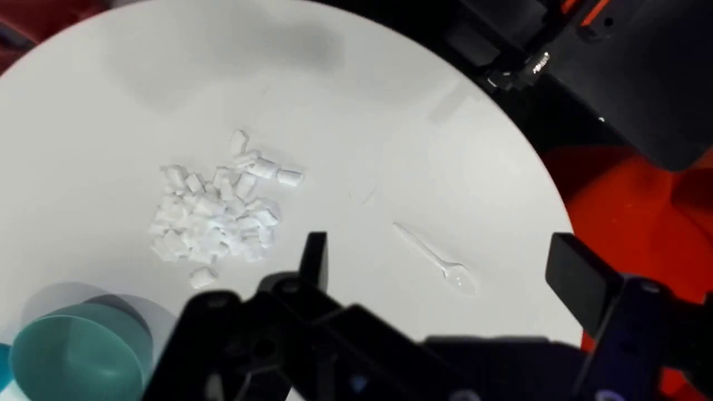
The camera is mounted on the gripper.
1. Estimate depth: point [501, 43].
Approximately 38 centimetres.
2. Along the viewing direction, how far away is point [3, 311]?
Approximately 58 centimetres.
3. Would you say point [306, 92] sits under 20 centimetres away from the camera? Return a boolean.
False
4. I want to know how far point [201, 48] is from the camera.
Approximately 46 centimetres.
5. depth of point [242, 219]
Approximately 52 centimetres.
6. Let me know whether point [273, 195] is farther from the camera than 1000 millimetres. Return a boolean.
False
